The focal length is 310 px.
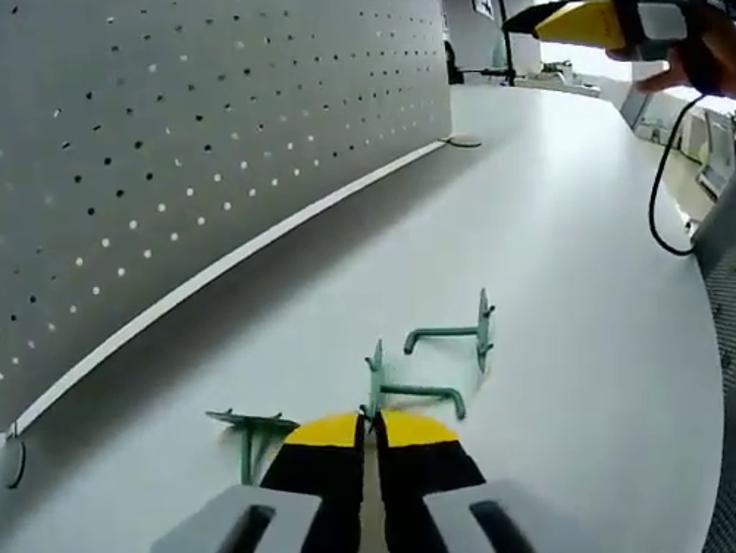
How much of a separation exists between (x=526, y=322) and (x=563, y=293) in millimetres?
39

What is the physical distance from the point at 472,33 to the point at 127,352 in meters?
5.503

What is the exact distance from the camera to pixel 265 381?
0.155m

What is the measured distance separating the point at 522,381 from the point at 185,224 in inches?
9.74

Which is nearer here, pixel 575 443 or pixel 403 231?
pixel 575 443

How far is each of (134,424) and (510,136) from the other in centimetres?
62.6

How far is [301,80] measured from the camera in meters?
0.240

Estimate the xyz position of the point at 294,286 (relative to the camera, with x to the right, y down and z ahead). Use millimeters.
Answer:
(-53, 7, 219)

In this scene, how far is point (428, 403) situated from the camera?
0.434ft

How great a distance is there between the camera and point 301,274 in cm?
22.9

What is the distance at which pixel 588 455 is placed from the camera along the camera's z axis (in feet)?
0.300

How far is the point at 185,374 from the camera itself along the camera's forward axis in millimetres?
163

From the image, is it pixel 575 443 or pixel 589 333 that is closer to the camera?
pixel 575 443

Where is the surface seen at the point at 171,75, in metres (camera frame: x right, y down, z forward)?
(-0.142, -0.143, 0.155)

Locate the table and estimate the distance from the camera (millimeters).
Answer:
(460, 331), 153 millimeters

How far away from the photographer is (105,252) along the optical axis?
0.537 feet

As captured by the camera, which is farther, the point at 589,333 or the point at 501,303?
the point at 501,303

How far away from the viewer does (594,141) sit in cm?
43.1
